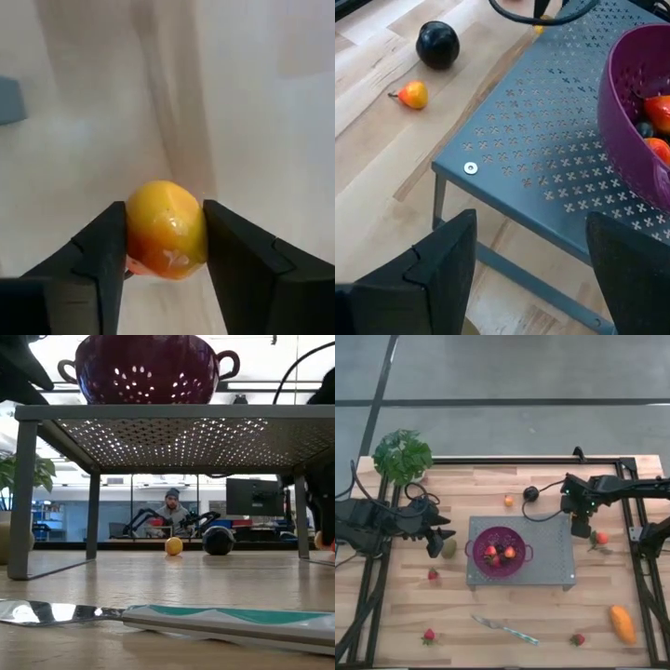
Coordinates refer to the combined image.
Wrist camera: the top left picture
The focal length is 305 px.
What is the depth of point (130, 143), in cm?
12.6
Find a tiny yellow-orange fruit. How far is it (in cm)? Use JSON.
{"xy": [167, 230], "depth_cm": 8.9}
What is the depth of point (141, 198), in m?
0.096
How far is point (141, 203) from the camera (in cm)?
9.4
